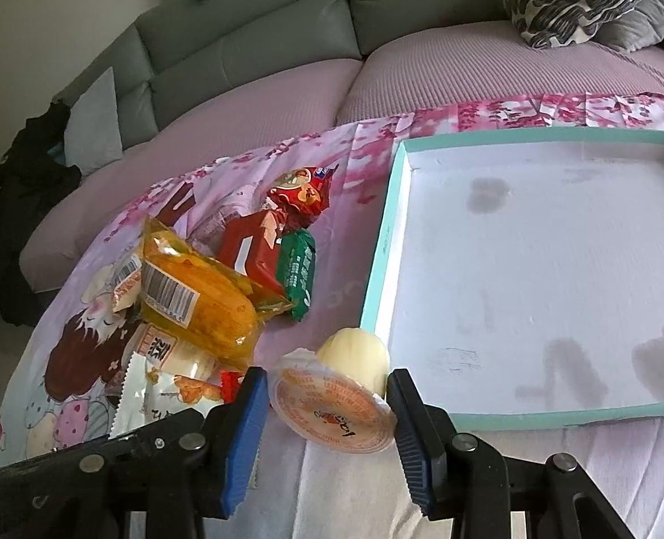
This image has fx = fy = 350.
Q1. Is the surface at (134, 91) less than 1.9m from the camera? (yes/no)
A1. yes

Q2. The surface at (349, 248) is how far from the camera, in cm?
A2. Around 26.5cm.

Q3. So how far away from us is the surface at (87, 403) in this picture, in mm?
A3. Somewhere near 249mm.

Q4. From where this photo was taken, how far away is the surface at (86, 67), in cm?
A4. That's 118.4cm.

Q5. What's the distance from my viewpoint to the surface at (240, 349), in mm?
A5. 195mm from the camera.

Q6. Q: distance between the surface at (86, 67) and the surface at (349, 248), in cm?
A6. About 183.1cm.

